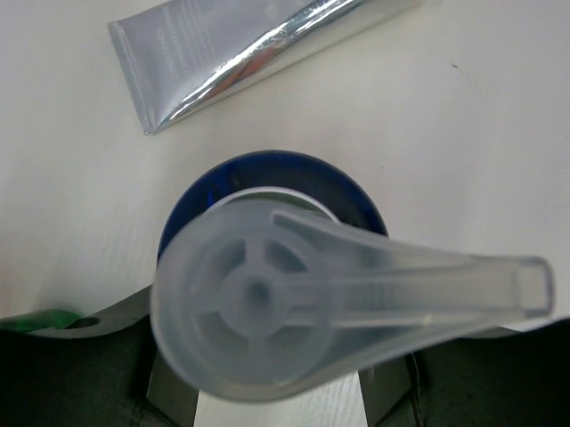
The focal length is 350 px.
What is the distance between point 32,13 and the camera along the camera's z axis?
0.23 metres

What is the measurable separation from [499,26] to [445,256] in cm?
15.0

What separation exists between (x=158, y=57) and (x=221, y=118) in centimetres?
5.5

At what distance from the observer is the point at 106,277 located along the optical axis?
0.702 feet

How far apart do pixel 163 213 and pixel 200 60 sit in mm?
97

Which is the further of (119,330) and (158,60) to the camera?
(158,60)

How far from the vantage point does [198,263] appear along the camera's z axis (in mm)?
72

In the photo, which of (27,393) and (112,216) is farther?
(112,216)

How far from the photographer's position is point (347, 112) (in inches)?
8.52

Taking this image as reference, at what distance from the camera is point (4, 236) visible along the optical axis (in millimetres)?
218

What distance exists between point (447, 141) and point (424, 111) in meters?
0.02

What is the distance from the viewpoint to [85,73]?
224 millimetres

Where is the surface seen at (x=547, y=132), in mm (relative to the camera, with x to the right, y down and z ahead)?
(161, -52, 212)

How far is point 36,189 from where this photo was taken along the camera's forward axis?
0.720ft

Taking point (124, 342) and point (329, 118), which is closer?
point (124, 342)

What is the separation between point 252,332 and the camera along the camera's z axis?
0.07 meters

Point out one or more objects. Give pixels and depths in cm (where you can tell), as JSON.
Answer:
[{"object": "silver tube", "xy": [241, 53], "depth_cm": 20.1}, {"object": "blue pump bottle", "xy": [267, 191]}]

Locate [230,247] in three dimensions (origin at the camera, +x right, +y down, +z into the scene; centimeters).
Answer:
(-1.2, 0.7, 7.3)
